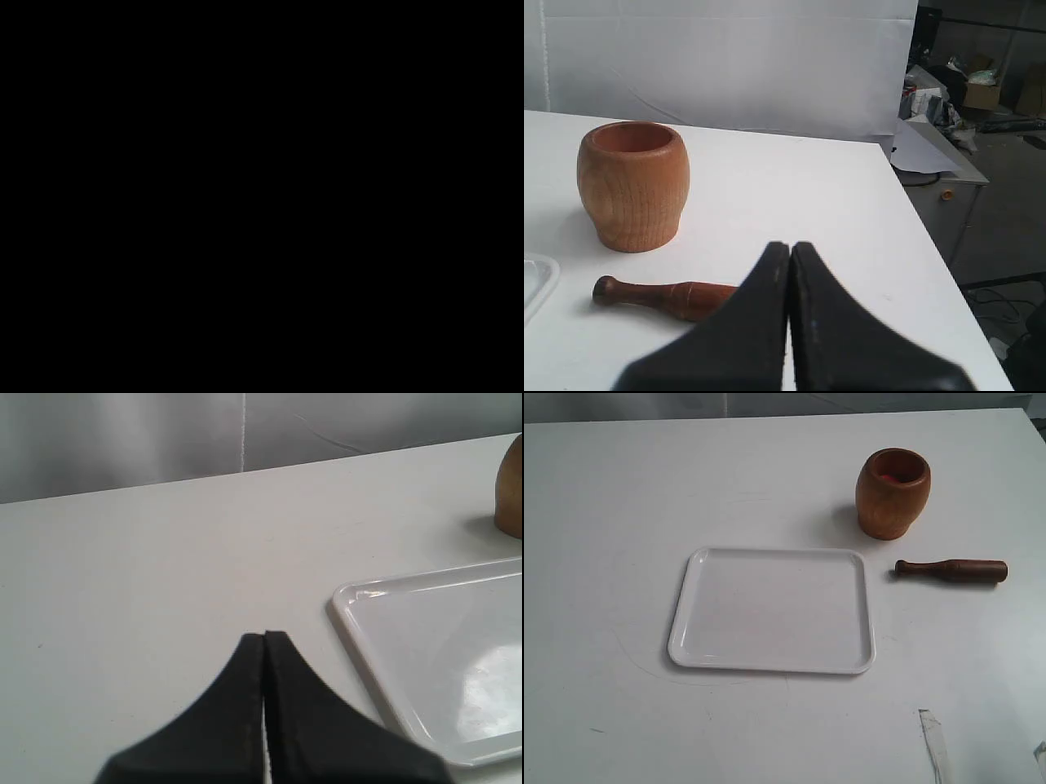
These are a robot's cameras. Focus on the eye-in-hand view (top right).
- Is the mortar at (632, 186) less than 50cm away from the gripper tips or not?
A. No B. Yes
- B
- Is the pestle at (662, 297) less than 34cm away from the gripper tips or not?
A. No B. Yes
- B
